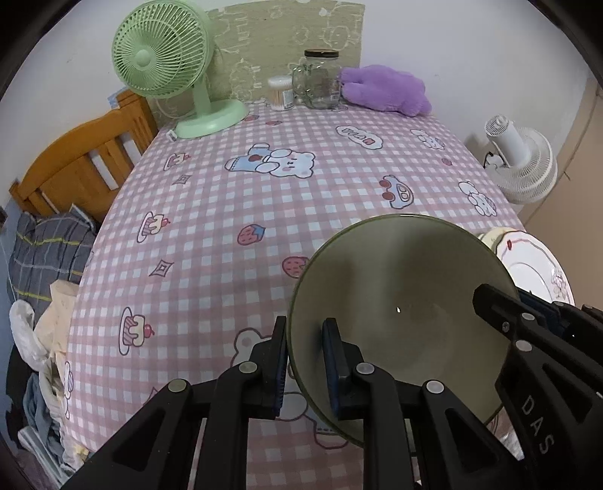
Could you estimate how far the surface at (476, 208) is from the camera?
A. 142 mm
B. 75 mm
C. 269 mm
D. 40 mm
C
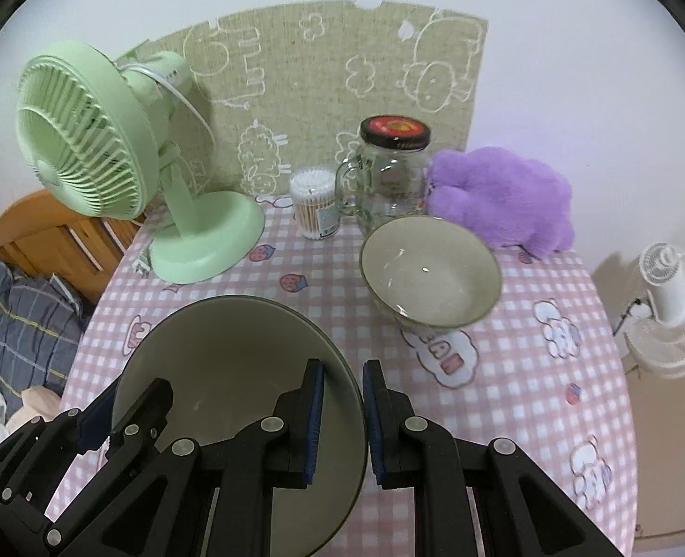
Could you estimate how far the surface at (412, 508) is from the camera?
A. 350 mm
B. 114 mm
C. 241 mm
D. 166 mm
D
